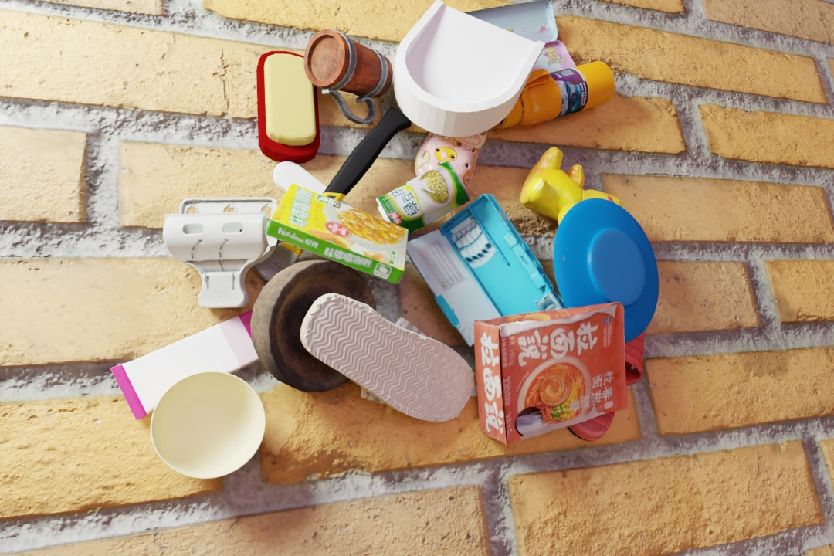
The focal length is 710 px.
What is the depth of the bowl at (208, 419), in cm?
81.1
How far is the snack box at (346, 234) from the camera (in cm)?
90.0
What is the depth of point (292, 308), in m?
0.839
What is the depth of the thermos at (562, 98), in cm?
119.3
